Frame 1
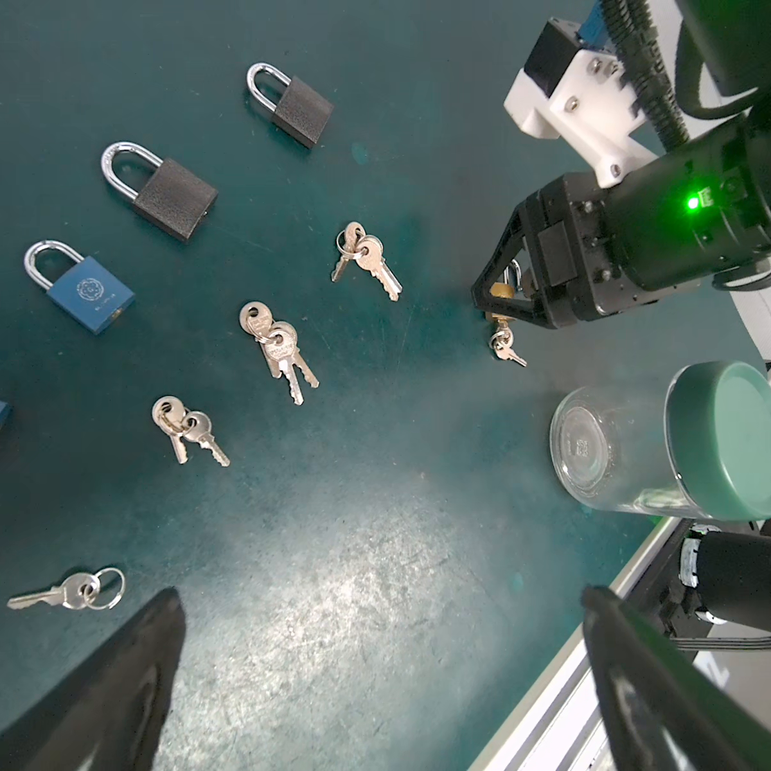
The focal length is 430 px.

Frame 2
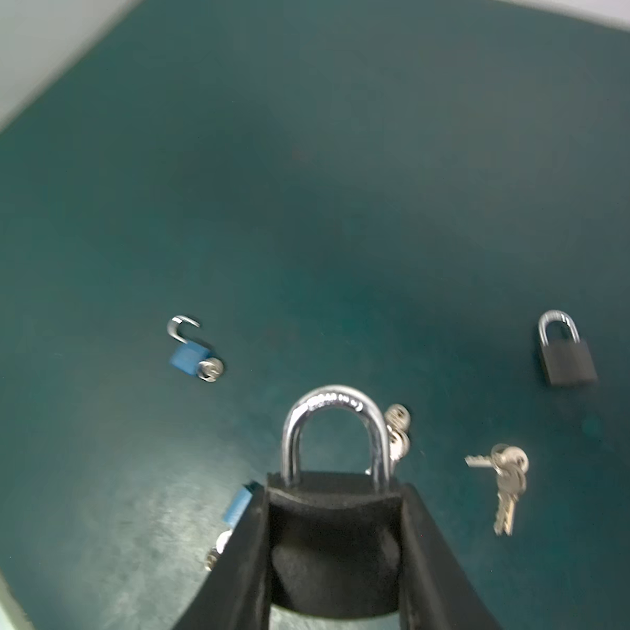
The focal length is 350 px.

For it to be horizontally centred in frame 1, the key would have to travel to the right.
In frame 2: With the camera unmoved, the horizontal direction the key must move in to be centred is left.
